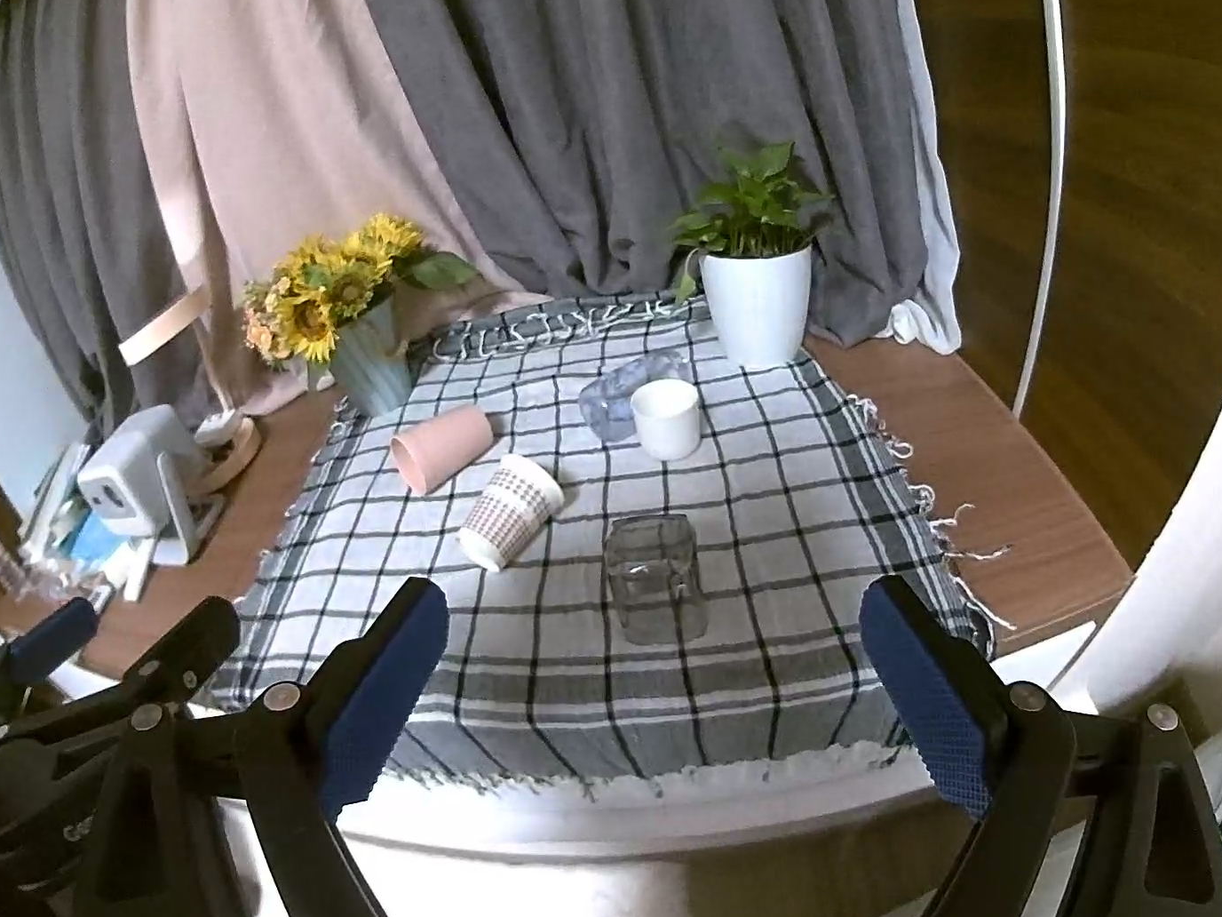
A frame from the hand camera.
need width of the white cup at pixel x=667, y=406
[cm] 6.7 cm
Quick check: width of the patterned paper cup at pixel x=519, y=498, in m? 0.061 m
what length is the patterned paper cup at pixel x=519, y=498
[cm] 10.4 cm
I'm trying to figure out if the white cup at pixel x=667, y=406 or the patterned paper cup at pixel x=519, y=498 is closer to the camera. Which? the patterned paper cup
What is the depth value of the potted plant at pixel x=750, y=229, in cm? 61.4 cm
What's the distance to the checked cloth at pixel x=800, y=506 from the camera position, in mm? 485 mm
